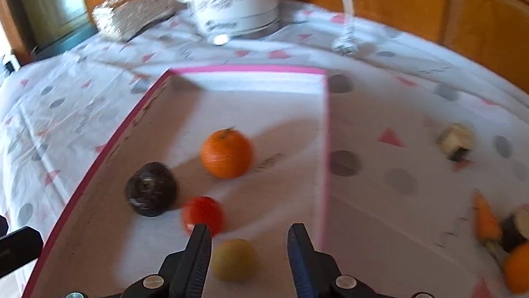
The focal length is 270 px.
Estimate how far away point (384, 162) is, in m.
0.218
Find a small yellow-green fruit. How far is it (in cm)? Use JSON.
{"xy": [234, 259], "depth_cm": 15.0}
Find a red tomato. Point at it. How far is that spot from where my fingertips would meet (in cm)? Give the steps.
Where the fingertips would meet: at (250, 233), depth ≈ 12.9 cm
Red tomato: at (205, 213), depth ≈ 17.2 cm
Ahead = object depth − fingertip depth = 17.2 − 12.9 = 4.3 cm
Right of the fingertips ≈ -2.9 cm
Down from the fingertips ≈ -0.1 cm
Distance = √(ahead² + right² + down²) = √(4.3² + (-2.9)² + (-0.1)²) = 5.2 cm
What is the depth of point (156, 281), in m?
0.074
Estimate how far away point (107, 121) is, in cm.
30.7
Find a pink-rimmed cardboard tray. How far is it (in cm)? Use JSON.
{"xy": [97, 168], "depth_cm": 21.2}
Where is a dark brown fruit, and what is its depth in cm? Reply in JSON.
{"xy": [152, 189], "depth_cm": 18.9}
